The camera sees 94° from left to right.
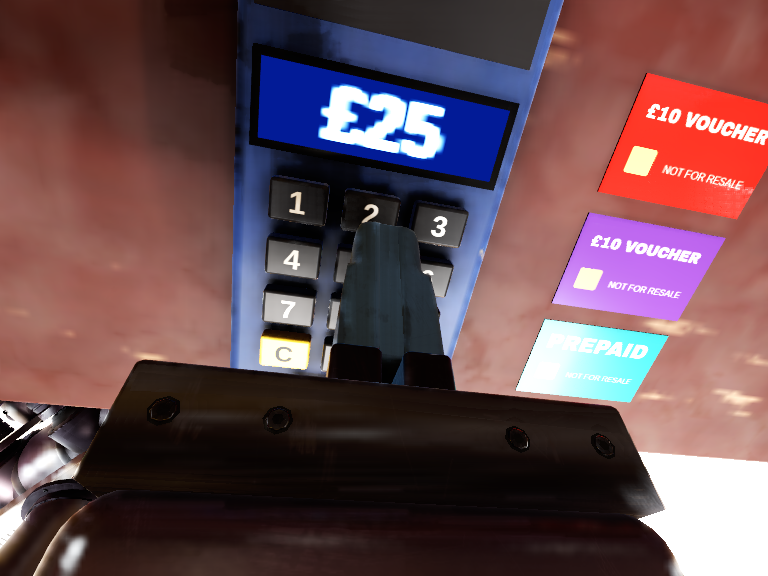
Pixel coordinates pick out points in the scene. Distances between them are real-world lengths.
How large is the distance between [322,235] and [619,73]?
0.155 meters

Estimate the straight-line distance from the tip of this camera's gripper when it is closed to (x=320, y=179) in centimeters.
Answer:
4.2

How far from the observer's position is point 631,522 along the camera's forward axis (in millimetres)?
61

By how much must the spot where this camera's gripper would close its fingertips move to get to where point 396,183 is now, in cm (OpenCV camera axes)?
(0.7, -3.3, 1.1)

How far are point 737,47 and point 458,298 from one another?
171 mm

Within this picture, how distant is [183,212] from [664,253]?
0.259 m

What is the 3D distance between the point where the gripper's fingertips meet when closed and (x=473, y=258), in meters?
0.050

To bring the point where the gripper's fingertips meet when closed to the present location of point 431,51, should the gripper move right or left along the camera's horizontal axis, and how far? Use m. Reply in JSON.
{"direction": "right", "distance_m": 0.019}

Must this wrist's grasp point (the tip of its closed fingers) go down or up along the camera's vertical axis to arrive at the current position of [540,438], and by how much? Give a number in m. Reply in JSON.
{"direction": "down", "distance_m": 0.036}

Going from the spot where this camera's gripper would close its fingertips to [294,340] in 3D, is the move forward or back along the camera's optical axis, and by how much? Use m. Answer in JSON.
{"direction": "forward", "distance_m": 0.029}

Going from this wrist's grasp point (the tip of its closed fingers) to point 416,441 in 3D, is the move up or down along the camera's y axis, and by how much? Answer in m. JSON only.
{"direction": "down", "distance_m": 0.035}

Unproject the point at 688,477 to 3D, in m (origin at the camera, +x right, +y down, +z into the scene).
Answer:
(1.413, 0.879, 1.660)

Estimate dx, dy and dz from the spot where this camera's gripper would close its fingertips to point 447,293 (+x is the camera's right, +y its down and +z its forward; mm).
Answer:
(31, 11, 33)

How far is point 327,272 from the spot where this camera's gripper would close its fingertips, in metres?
0.033

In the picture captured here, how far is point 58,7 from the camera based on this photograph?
0.456 ft

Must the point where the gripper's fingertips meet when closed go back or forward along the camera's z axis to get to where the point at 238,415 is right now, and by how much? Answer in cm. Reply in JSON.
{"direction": "back", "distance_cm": 7.2}

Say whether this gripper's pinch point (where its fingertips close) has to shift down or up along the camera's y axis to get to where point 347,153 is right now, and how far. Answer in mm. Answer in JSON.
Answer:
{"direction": "up", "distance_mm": 42}

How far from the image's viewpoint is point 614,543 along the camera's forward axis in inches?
2.22

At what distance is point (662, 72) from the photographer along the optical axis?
0.542 ft

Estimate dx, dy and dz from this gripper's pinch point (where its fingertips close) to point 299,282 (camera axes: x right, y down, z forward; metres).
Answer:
(-0.035, 0.006, 0.025)
